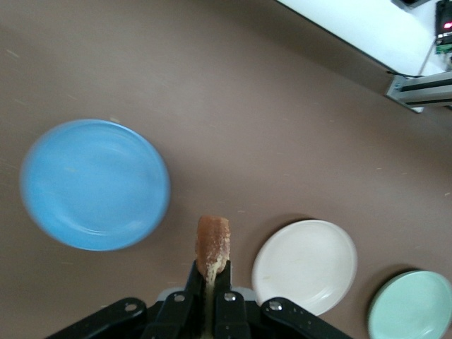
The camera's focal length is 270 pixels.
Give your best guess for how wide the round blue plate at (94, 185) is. 8.7 inches
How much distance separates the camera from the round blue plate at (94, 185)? 16.5 inches
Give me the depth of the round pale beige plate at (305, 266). 20.3 inches
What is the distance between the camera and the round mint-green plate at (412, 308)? 22.8 inches
